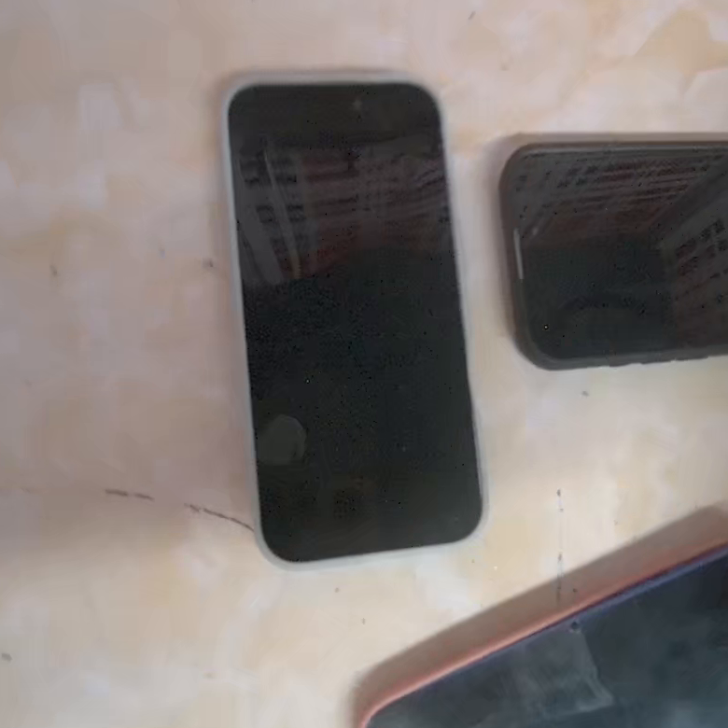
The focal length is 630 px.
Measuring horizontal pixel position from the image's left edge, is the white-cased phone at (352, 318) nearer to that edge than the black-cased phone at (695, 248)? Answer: yes
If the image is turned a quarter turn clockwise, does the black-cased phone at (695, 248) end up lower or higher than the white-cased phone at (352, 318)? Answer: lower
